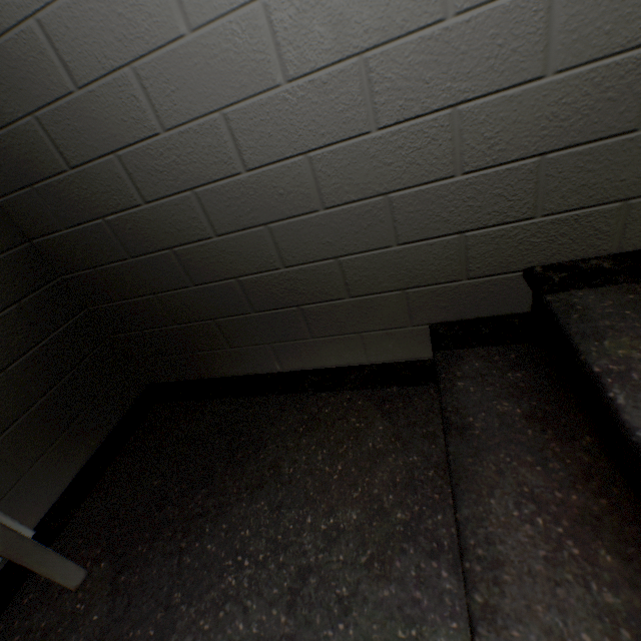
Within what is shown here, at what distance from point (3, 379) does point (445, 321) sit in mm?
1615

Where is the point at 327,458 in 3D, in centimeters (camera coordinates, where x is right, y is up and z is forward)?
(2, -46, 107)

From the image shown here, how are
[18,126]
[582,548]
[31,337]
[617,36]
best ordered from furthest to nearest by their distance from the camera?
[31,337], [18,126], [617,36], [582,548]

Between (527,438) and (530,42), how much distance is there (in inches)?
35.0

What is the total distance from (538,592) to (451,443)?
302mm

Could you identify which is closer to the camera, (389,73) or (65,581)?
(389,73)

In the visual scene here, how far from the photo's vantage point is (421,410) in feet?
3.63

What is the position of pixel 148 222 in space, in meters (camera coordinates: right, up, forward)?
(-0.62, 0.35, 1.15)

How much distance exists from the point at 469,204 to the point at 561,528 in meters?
0.79

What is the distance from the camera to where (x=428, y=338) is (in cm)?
123

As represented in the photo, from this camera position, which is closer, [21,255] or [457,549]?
[457,549]

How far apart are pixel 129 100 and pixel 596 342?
4.44 feet

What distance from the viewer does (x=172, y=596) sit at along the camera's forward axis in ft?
2.85

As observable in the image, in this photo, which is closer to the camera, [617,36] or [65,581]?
[617,36]

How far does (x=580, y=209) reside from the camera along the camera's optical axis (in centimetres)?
88

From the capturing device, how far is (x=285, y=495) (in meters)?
1.00

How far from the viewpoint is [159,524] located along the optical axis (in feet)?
3.45

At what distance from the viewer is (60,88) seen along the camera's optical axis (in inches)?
36.8

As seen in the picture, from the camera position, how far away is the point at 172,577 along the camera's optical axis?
35.7 inches

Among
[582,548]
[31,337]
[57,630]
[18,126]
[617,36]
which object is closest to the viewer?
[582,548]

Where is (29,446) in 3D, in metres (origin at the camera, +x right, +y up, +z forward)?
(-1.10, -0.47, 1.21)

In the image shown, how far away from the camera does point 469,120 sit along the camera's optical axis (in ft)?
2.64

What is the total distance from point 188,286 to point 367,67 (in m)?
0.95
